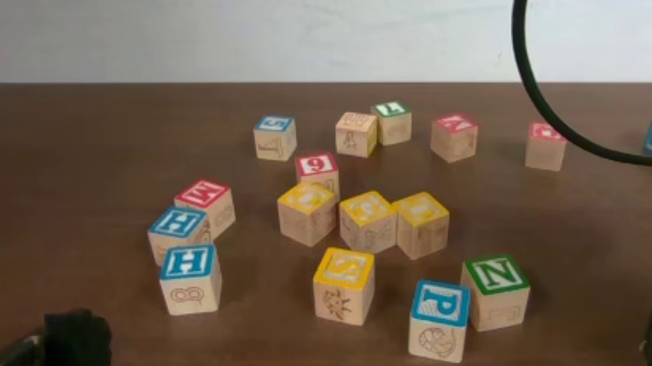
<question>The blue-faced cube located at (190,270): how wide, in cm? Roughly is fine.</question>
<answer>3 cm</answer>
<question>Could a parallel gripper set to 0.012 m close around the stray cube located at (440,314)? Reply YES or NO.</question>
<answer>NO</answer>
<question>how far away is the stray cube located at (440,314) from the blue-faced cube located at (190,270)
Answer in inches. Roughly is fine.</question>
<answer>6 in</answer>
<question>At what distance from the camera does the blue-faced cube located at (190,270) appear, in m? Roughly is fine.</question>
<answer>0.31 m</answer>
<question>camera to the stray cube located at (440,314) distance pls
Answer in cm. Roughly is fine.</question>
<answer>28 cm</answer>
